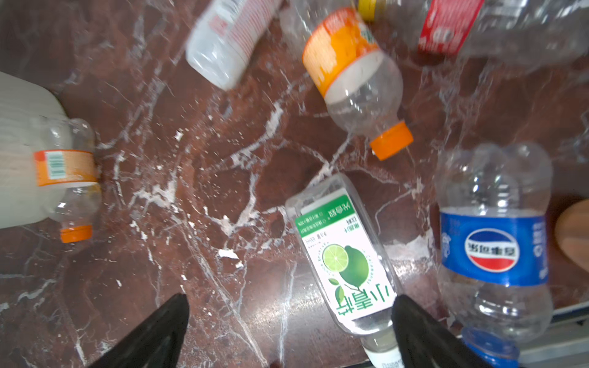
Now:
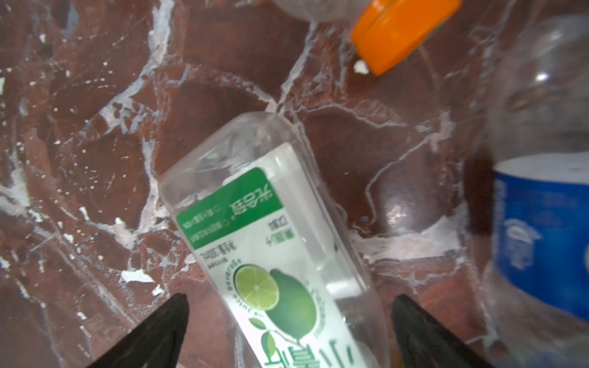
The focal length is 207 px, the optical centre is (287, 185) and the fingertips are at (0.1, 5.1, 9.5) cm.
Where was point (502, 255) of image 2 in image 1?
[442, 253]
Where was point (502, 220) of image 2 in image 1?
[441, 235]
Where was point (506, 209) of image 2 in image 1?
[442, 229]
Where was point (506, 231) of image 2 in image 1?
[442, 240]
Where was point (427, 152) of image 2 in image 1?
[409, 199]
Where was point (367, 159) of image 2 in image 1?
[376, 198]
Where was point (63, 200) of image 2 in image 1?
[195, 201]
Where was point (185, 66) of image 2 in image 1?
[283, 140]
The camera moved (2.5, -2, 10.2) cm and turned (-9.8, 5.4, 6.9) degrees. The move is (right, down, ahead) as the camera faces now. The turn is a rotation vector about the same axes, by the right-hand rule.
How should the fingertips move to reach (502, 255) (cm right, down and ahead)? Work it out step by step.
Match in image 1: (442, 253)
Lens distortion: small
Without the rotation = (442, 253) rotated by (9.8, -5.4, -6.9) degrees = (414, 197)
Shift in x = 414 - 502 = -88 px
Pixels from centre = 414 - 287 = 127 px
Depth = (focal length * move right - pixels from centre * move ahead) / shift = (207 * 2.5 - 127 * 10.2) / (-88) = (517.5 - 1295.4) / (-88) = -777.9 / (-88) = 8.8 cm
Right of the camera ~ 9.2 cm
Down from the camera ~ 2.8 cm
Offset = (right, down, depth) - fingertips = (9.2, 2.8, 8.8) - (0.1, 5.1, 9.5) = (9.1, -2.3, -0.7) cm
Would the fingertips close on that exact spot? no
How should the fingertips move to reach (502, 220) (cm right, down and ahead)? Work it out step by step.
Match in image 1: (441, 235)
Lens distortion: small
Without the rotation = (441, 235) rotated by (9.8, -5.4, -6.9) degrees = (413, 181)
Shift in x = 413 - 502 = -89 px
Pixels from centre = 413 - 287 = 126 px
Depth = (focal length * move right - pixels from centre * move ahead) / shift = (207 * 2.5 - 126 * 10.2) / (-89) = (517.5 - 1285.2) / (-89) = -767.7 / (-89) = 8.6 cm
Right of the camera = (x - centre x) * depth / focal length = (502 - 287) * 8.6 / 207 = 8.9 cm
Down from the camera = (y - centre y) * depth / focal length = (220 - 185) * 8.6 / 207 = 1.5 cm
Offset = (right, down, depth) - fingertips = (8.9, 1.5, 8.6) - (0.1, 5.1, 9.5) = (8.8, -3.6, -0.9) cm
Would the fingertips close on that exact spot? no
